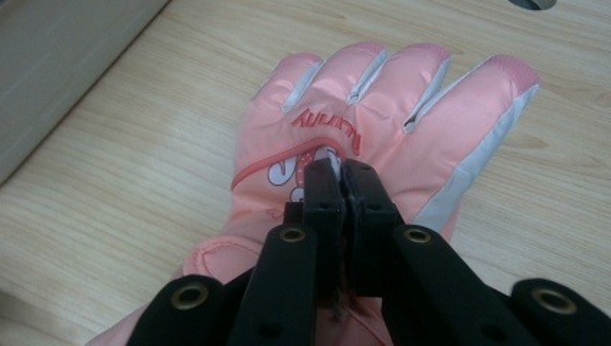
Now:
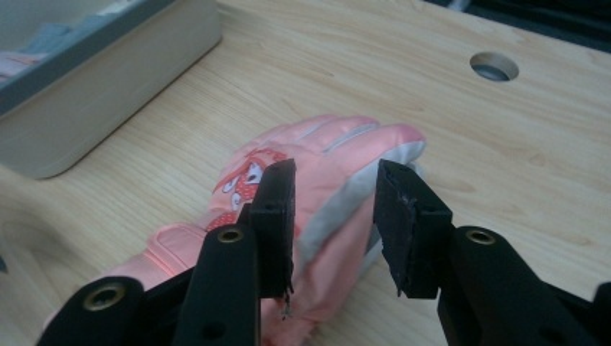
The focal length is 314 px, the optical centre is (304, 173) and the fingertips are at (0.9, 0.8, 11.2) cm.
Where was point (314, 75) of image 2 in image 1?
[321, 19]
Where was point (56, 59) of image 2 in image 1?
out of view
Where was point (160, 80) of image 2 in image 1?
[116, 39]
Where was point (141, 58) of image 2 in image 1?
[84, 6]
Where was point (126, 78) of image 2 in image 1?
[65, 38]
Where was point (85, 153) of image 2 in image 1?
[25, 156]
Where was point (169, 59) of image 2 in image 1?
[123, 9]
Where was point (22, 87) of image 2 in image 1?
out of view
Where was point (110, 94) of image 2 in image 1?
[45, 64]
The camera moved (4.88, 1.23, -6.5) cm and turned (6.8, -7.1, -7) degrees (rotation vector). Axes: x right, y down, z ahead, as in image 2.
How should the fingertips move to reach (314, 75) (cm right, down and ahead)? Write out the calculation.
In image 1: (321, 19)
Lens distortion: small
Corrected for the turn = (321, 19) rotated by (-6.8, 7.1, 7) degrees = (375, 66)
Shift in x = 375 − 314 = 61 px
Pixels from centre = 375 − 304 = 71 px
Depth = (focal length × move right − pixels from centre × move ahead) / shift = (314 × 4.88 − 71 × (-6.5)) / 61 = (1532.32 − (-461.5)) / 61 = 1993.82 / 61 = 32.7 cm
Right of the camera = (x − centre x) × depth / focal length = (314 − 304) × 32.7 / 314 = 1.0 cm
Down from the camera = (y − centre y) × depth / focal length = (75 − 173) × 32.7 / 314 = -10.2 cm
From the fingertips = (right, down, depth) − fingertips = (1.0, -10.2, 32.7) − (0.9, 0.8, 11.2) = (0.1, -11.0, 21.5) cm
Between the fingers? no
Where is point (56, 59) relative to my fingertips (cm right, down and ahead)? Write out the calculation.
In image 1: out of view, so can't triangulate
Estimated depth ≈ 21.6 cm
Right of the camera ≈ -17.2 cm
Down from the camera ≈ -7.9 cm
From the fingertips = (right, down, depth) − fingertips = (-17.2, -7.9, 21.6) − (0.9, 0.8, 11.2) = (-18.1, -8.7, 10.4) cm
Between the fingers? no
